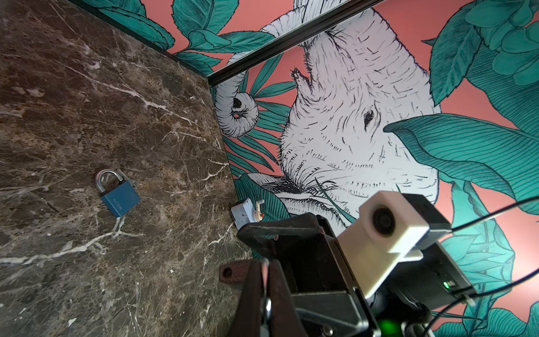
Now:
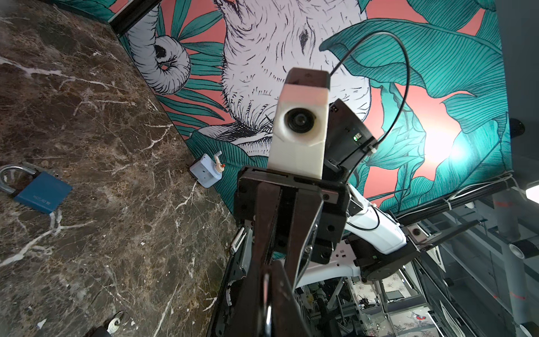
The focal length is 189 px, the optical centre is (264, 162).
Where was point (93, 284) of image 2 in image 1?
[121, 298]
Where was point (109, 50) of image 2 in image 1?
[201, 96]
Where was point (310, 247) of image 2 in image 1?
moved
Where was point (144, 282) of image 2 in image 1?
[159, 315]
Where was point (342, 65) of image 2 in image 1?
[407, 150]
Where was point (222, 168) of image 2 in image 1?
[260, 218]
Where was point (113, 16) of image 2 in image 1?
[211, 72]
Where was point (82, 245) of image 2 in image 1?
[127, 254]
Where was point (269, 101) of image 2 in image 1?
[321, 165]
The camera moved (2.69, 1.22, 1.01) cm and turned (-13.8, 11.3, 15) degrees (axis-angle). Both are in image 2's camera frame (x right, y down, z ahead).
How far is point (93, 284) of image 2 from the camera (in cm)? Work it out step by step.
Match in image 1: (121, 298)
Lens distortion: small, but non-square pixels can throw off triangulation
Depth: about 27.4 cm
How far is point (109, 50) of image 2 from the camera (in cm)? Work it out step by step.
Match in image 1: (201, 96)
Lens distortion: small, but non-square pixels can throw off triangulation
Depth: about 49.7 cm
